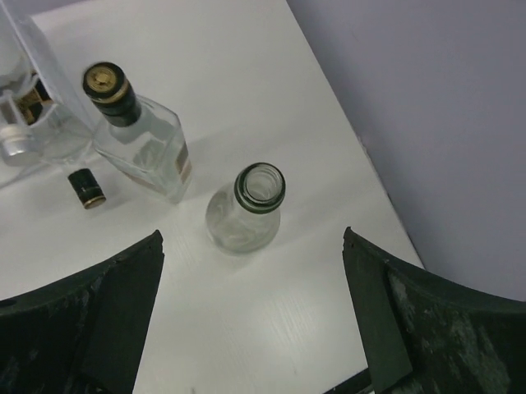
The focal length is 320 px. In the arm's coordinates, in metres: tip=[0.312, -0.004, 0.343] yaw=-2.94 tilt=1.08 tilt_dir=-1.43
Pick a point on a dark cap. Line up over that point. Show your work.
Dark cap: pixel (83, 180)
Spot straight below the gripper: (235, 258)
Gap right in the picture ≈ -0.198 m
Gap up in the picture ≈ 0.097 m
Picture right, in the arm's axes = (cos(yaw), sin(yaw)) = (cos(-2.94), sin(-2.94)) = (-0.980, -0.200)
Picture up, in the arm's axes = (-sin(yaw), cos(yaw)) = (0.200, -0.980)
Move = gap right × picture right + gap up × picture up = -0.198 × (-0.980, -0.200) + 0.097 × (0.200, -0.980) = (0.213, -0.055) m
Goal = tip + move = (0.312, -0.004) + (0.213, -0.055) = (0.525, -0.059) m
Length of the move = √(0.213² + (-0.055)²) = 0.220 m
Lined up before the move (within 0.02 m)? 0.220 ≥ 0.02, so no
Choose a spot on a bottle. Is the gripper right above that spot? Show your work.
Bottle: pixel (140, 137)
Spot straight below the gripper: (235, 258)
Gap right in the picture ≈ -0.088 m
Gap up in the picture ≈ 0.099 m
Picture right, in the arm's axes = (cos(yaw), sin(yaw)) = (cos(-2.94), sin(-2.94)) = (-0.980, -0.200)
Picture up, in the arm's axes = (-sin(yaw), cos(yaw)) = (0.200, -0.980)
Move = gap right × picture right + gap up × picture up = -0.088 × (-0.980, -0.200) + 0.099 × (0.200, -0.980) = (0.106, -0.079) m
Goal = tip + move = (0.312, -0.004) + (0.106, -0.079) = (0.418, -0.083) m
Length of the move = √(0.106² + (-0.079)²) = 0.132 m
Lined up (within 0.02 m)? 0.132 ≥ 0.02, so no
